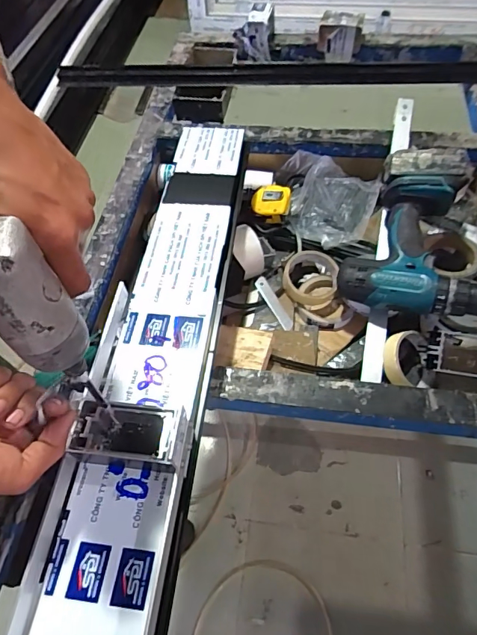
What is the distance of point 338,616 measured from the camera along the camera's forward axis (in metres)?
1.030

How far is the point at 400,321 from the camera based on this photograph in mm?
664

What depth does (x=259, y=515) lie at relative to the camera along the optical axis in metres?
1.167

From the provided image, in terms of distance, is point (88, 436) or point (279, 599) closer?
point (88, 436)

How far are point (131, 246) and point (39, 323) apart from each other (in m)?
0.479

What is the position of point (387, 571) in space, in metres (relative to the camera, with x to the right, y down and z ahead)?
(0.370, 0.631, 1.086)

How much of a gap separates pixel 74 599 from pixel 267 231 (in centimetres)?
58.1

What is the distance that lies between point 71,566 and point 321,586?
0.881 m

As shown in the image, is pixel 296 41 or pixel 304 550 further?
pixel 304 550

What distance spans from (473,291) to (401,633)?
0.872 m

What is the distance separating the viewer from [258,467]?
1.235 meters

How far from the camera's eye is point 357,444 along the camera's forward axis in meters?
1.266

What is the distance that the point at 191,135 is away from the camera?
27.67 inches

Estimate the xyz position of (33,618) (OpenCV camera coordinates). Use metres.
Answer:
(-0.170, 0.250, 0.363)

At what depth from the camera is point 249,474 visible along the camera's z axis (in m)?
1.222

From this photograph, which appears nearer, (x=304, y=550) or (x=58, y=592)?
(x=58, y=592)

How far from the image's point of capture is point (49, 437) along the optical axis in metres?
0.367

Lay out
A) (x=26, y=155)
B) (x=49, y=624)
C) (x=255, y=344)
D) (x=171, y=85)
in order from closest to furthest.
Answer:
(x=26, y=155)
(x=49, y=624)
(x=255, y=344)
(x=171, y=85)

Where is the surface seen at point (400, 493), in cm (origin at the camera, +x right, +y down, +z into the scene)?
(44.1, 48.0, 119.4)

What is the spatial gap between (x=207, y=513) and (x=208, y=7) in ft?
8.105

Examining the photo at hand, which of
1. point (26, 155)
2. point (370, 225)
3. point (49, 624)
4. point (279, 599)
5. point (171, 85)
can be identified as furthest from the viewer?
point (279, 599)

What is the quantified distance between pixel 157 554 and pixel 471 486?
3.590 feet

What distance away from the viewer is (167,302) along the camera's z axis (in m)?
0.535
